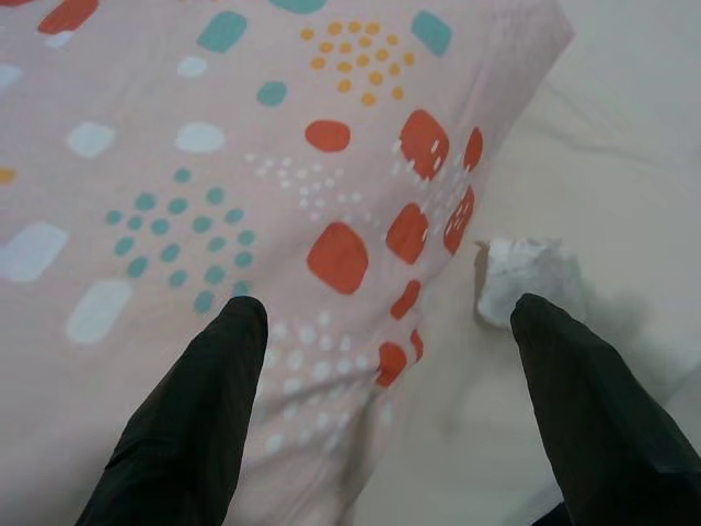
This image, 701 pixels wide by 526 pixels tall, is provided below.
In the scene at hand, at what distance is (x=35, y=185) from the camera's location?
0.176m

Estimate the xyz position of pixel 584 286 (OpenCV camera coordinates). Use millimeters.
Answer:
(168, 18, 326)

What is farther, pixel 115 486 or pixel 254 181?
pixel 254 181

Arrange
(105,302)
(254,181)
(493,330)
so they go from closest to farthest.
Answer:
(105,302), (254,181), (493,330)

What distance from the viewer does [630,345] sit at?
0.310 meters

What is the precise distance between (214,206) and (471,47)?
17.7 cm

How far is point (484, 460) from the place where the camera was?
0.277 m

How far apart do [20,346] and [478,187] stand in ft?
0.794

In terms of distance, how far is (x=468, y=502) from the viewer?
268 mm

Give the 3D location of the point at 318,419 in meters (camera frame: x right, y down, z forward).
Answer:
(-0.015, 0.064, 0.182)

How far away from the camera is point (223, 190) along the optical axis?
7.23 inches

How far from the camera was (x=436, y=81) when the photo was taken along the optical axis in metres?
0.237

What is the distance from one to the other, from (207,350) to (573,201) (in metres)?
0.351

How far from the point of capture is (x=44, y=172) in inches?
7.02

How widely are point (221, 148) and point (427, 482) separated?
224 mm

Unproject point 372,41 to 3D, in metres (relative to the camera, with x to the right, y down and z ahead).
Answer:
(0.009, -0.113, 0.229)

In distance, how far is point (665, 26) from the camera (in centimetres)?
45.7

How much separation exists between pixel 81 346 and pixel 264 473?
8.0cm

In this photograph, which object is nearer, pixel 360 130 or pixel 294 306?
pixel 294 306

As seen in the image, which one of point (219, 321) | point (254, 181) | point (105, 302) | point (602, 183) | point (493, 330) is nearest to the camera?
point (219, 321)

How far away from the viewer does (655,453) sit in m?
0.062

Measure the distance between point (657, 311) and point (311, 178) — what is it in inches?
10.91

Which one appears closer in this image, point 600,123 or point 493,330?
point 493,330
